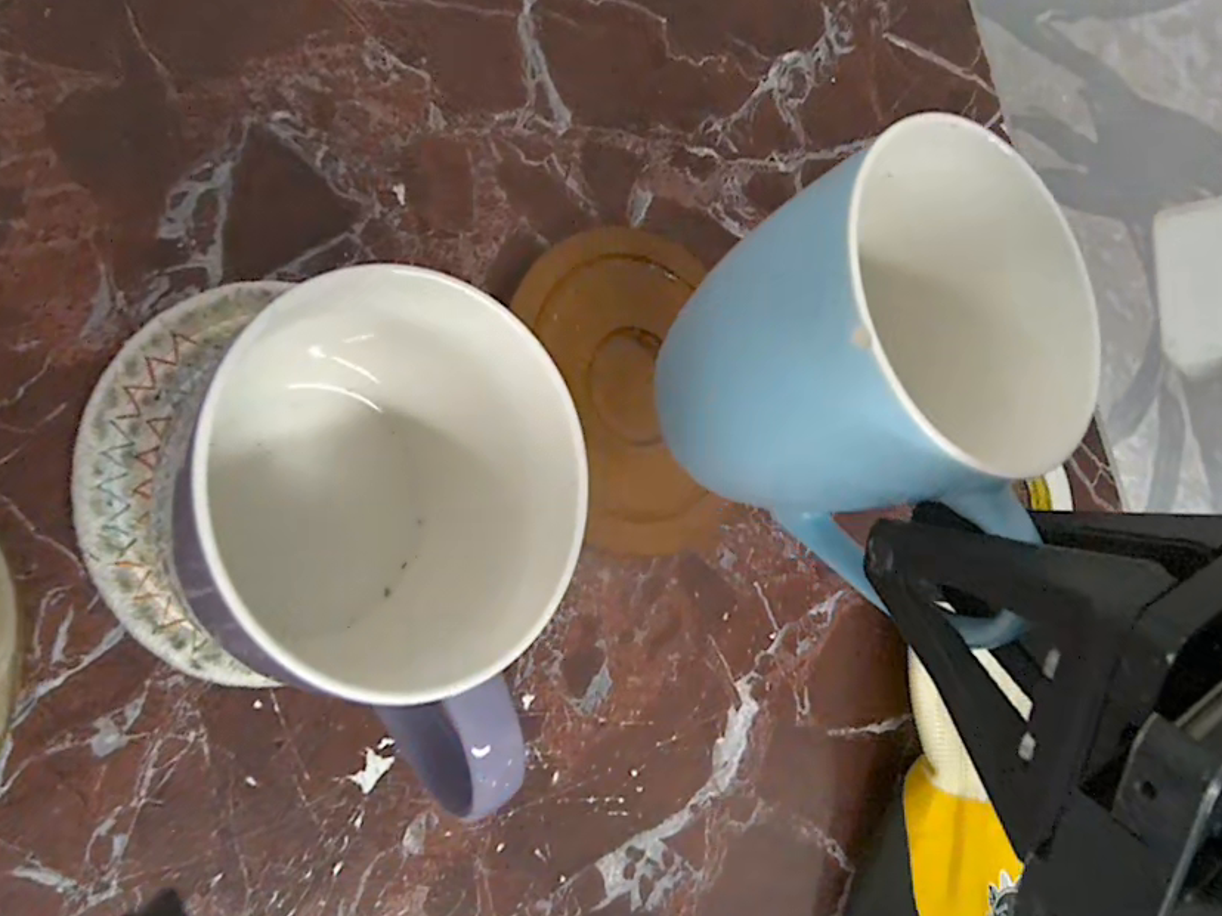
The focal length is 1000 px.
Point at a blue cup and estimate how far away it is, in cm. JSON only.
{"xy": [876, 368], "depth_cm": 20.8}
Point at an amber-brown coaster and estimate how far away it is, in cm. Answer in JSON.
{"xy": [602, 294], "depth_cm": 34.9}
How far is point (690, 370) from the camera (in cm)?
27.4
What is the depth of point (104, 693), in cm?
25.4
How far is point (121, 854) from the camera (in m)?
0.250
